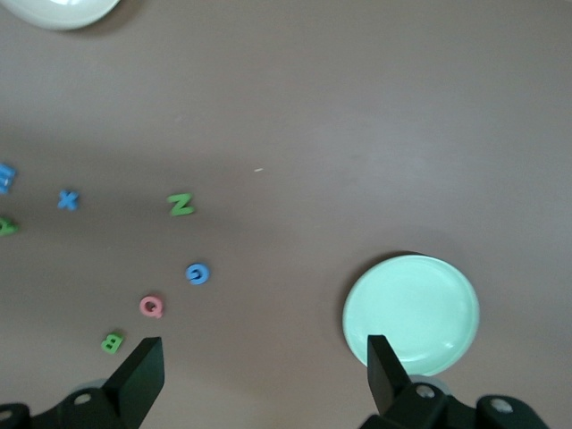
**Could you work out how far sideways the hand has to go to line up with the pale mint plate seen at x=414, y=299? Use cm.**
Right by 20.7 centimeters

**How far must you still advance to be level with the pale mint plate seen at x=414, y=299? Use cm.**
Approx. 35.0 centimeters

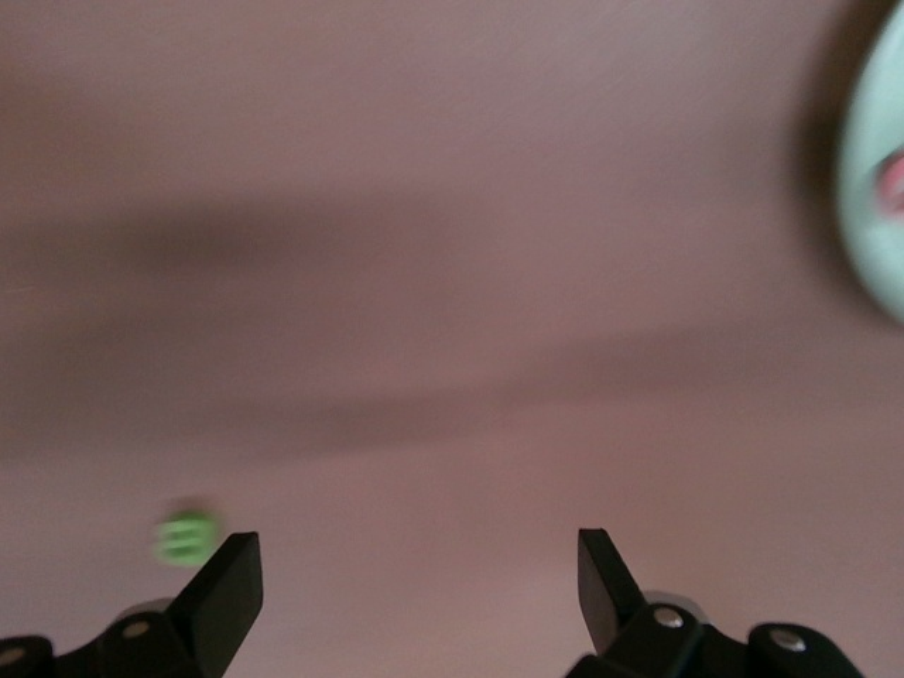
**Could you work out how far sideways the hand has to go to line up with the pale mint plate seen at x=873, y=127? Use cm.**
Right by 18.8 centimeters

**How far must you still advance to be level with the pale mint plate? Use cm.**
Approx. 8.0 centimeters

